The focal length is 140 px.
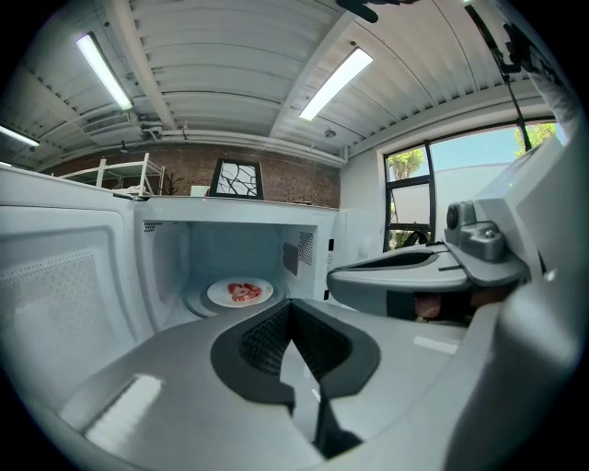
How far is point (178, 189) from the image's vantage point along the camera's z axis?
2110 mm

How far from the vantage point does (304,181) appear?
317.5 cm

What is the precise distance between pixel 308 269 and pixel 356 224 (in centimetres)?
12.7

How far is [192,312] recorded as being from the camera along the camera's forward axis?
0.690 feet

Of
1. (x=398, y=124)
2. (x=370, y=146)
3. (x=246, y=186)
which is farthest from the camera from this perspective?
(x=370, y=146)

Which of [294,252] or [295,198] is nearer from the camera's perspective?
[294,252]

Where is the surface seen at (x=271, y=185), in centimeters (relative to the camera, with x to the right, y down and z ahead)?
(-45.8, -105.2, 291.3)

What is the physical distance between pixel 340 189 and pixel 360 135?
4.766 ft

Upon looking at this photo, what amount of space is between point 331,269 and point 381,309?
19.0 centimetres

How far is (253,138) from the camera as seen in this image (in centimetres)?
229.6

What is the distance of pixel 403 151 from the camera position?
7.610 feet

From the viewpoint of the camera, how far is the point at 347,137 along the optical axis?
8.764 feet

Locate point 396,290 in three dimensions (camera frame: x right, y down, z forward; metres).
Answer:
(0.058, 0.032, 0.065)

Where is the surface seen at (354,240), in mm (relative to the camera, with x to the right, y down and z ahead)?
(113, 13, 241)

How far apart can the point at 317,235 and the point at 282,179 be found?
3.01 metres

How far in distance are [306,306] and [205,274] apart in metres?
0.42

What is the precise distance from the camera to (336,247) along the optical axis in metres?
0.26

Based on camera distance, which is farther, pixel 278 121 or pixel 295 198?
pixel 295 198

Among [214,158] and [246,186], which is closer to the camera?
[246,186]

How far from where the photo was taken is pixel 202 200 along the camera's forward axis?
168 millimetres

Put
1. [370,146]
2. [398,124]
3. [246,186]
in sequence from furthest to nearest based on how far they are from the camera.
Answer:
[370,146] → [398,124] → [246,186]

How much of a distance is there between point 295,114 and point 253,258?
2.73 m

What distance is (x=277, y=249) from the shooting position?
464mm
